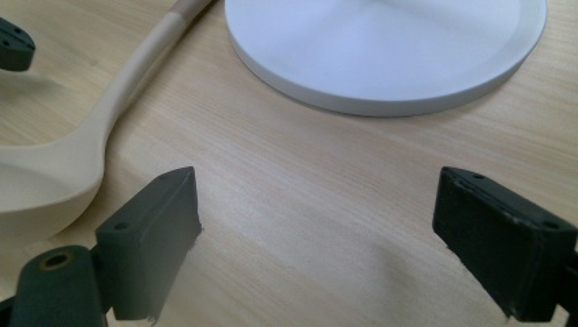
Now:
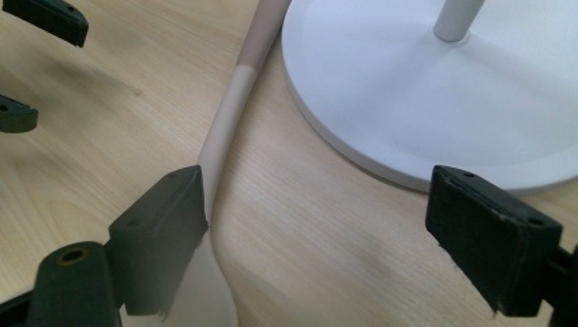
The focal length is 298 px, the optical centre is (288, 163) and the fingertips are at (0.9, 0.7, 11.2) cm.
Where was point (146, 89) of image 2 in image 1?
[102, 59]
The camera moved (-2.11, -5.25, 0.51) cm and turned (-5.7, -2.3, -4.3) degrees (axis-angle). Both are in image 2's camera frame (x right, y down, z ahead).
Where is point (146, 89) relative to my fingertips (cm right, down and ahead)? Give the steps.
In image 1: (102, 59)
Lens distortion: small
With the camera's turn undone = (102, 59) rotated by (5.7, 2.3, 4.3) degrees = (120, 14)
Parallax in y = 14 − 89 = -75 px
Pixels from centre = 14 − 163 = -149 px
Depth = (focal length × move down − pixels from centre × move ahead) ÷ parallax = (298 × (-5.25) − (-149) × 0.51) ÷ (-75) = (-1564.5 − (-75.99)) ÷ (-75) = -1488.51 ÷ (-75) = 19.8 cm
Right of the camera = (x − centre x) × depth ÷ focal length = (146 − 288) × 19.8 ÷ 298 = -9.4 cm
Down from the camera = (y − centre y) × depth ÷ focal length = (89 − 163) × 19.8 ÷ 298 = -4.9 cm
From the fingertips = (right, down, depth) − fingertips = (-9.4, -4.9, 19.8) − (0.9, 0.7, 11.2) = (-10.3, -5.6, 8.6) cm
Between the fingers? no
